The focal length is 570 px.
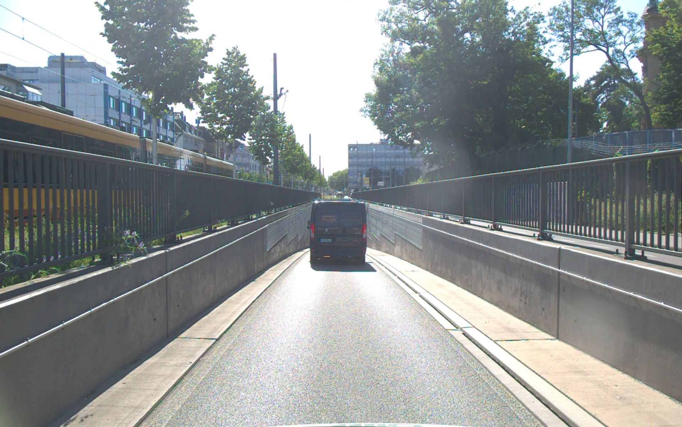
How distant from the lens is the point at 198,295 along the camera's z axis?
8.45 m

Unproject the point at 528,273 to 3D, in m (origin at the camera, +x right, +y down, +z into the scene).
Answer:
(2.66, 0.89, 8.38)

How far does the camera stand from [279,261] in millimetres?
20996

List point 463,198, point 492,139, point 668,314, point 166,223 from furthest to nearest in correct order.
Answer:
point 492,139 > point 463,198 > point 166,223 > point 668,314

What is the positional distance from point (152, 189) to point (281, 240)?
51.7 ft

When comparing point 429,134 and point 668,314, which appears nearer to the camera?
point 668,314

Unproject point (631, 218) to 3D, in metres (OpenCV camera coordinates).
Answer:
(2.94, 0.08, 5.94)

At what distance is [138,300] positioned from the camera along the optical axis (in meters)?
5.88

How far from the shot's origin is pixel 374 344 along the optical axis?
274 inches

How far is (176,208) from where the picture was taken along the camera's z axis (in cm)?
814

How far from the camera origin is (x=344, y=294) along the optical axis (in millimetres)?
11661

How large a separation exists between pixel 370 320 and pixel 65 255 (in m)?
4.82

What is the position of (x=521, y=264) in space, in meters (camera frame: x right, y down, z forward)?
(2.66, 0.79, 8.68)

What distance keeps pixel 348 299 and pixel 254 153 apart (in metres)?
22.3

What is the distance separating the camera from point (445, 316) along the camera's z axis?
9326 mm

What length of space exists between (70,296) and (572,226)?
5915 millimetres

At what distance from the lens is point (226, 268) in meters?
10.8

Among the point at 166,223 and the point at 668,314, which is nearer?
the point at 668,314

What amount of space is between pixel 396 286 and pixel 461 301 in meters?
2.94

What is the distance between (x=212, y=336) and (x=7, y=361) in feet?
12.0

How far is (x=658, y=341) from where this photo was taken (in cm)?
508

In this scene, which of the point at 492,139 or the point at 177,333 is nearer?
the point at 177,333

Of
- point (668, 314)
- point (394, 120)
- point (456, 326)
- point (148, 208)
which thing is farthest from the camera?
point (394, 120)
